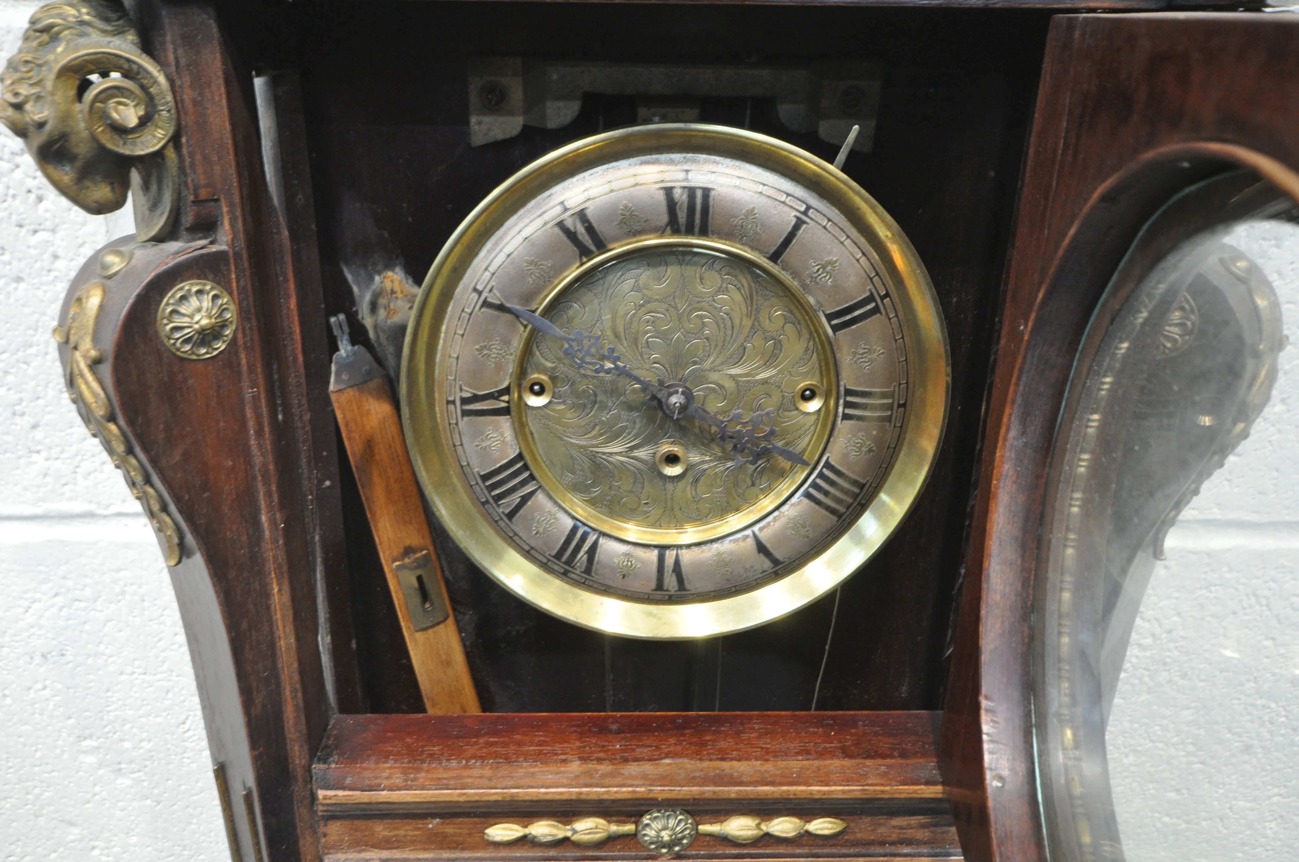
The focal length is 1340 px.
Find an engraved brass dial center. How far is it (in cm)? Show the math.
Pixel: (698, 361)
Edges: (583, 522), (763, 262)
Size in pixels = sqrt((763 - 583)**2 + (522 - 262)**2) = 316 px
Actual size ~ 11.8 cm
Depth = focal length * actual size / size in pixels = 1340 * 11.8 / 316 = 50.0 cm
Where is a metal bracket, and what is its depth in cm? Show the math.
Pixel: (570, 81)
Edges: (469, 92), (878, 96)
Size in pixels = sqrt((878 - 469)**2 + (96 - 92)**2) = 409 px
Actual size ~ 15.1 cm
Depth = focal length * actual size / size in pixels = 1340 * 15.1 / 409 = 49.5 cm
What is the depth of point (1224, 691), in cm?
37.7
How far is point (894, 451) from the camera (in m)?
0.511
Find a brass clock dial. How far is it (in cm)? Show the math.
Pixel: (674, 382)
Edges: (409, 429), (943, 331)
Size in pixels = sqrt((943 - 409)**2 + (429 - 331)**2) = 543 px
Actual size ~ 20.3 cm
Depth = focal length * actual size / size in pixels = 1340 * 20.3 / 543 = 50.1 cm
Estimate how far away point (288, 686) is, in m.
0.482
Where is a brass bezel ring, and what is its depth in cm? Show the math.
Pixel: (713, 610)
Edges: (409, 443), (943, 338)
Size in pixels = sqrt((943 - 409)**2 + (443 - 338)**2) = 544 px
Actual size ~ 20.6 cm
Depth = focal length * actual size / size in pixels = 1340 * 20.6 / 544 = 50.7 cm
